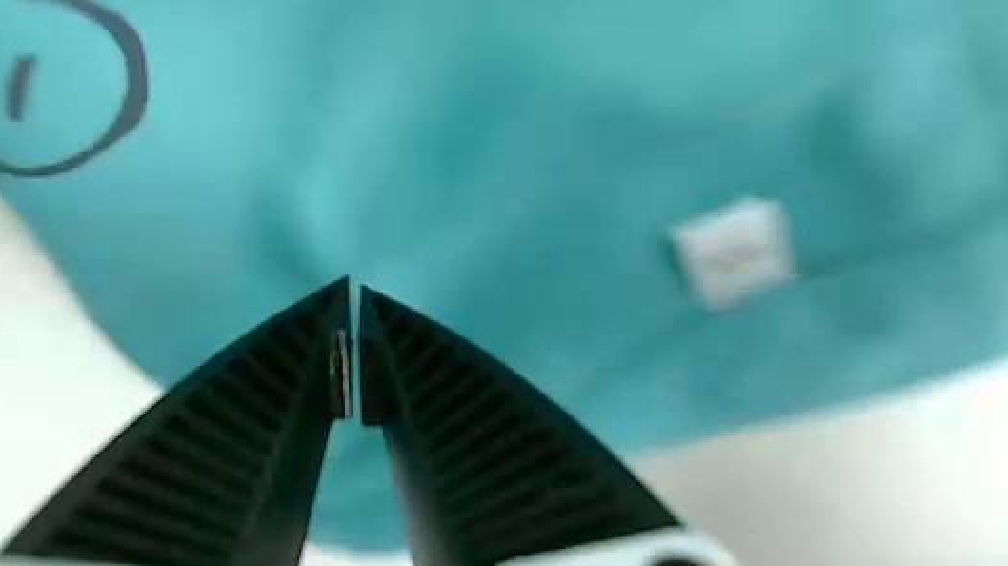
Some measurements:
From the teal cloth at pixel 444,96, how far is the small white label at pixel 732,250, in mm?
68 millimetres
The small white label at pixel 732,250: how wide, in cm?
2.3 centimetres
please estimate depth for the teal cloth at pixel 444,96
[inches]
6.7 inches
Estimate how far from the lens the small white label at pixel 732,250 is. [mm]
179 millimetres
